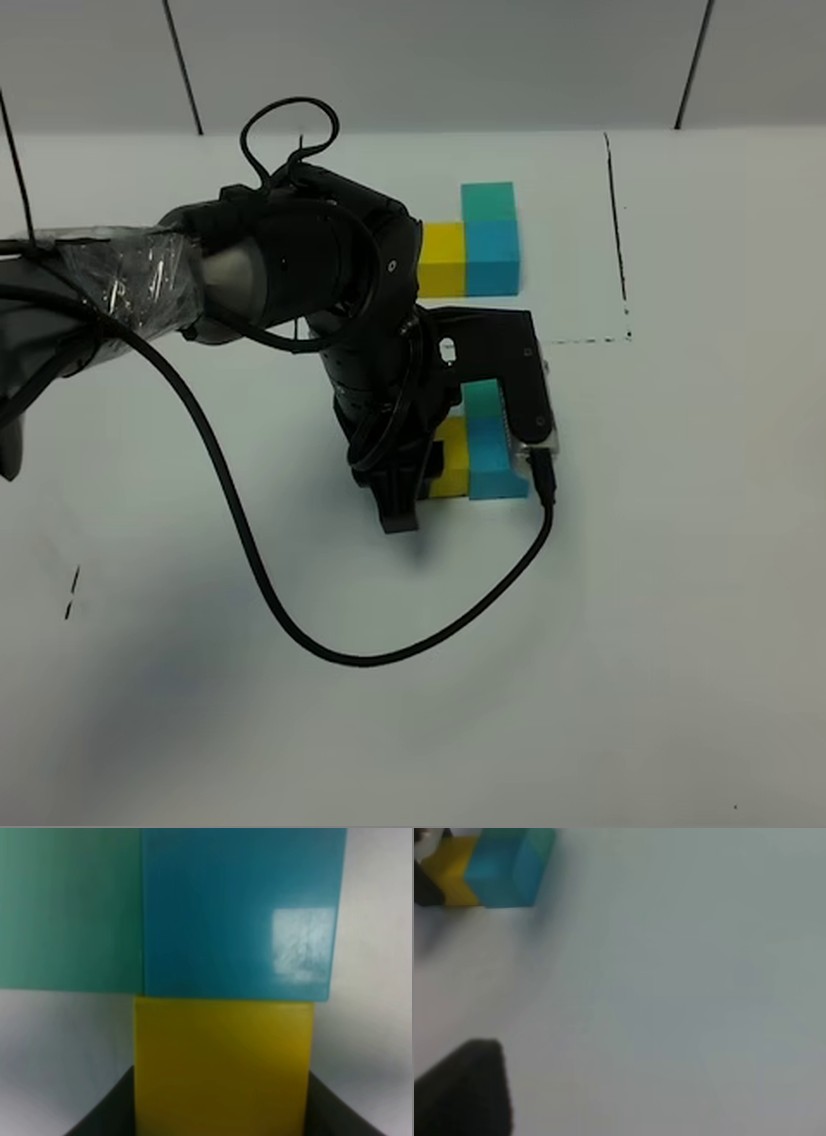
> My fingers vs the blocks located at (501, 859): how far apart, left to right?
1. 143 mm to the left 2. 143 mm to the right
1
